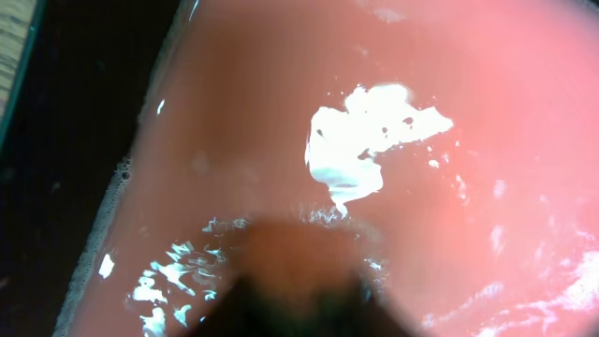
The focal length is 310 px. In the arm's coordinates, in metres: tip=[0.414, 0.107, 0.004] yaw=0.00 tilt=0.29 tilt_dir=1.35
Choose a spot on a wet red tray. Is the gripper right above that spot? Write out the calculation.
Wet red tray: pixel (506, 122)
Spot straight below the gripper: (296, 264)
Error right in the image ~ 0.069 m
Error up in the image ~ 0.049 m
Image right, in the arm's axes = (cos(yaw), sin(yaw)) = (cos(0.00), sin(0.00)) = (1.000, 0.000)
Image up, in the arm's axes = (-sin(yaw), cos(yaw)) = (0.000, 1.000)
Move = error right * image right + error up * image up = 0.069 * (1.000, 0.000) + 0.049 * (0.000, 1.000) = (0.069, 0.049) m
Target = tip + move = (0.414, 0.107) + (0.069, 0.049) = (0.483, 0.156) m
Length of the move = sqrt(0.069**2 + 0.049**2) = 0.085 m
Lined up (within 0.02 m)? 0.085 >= 0.02, so no
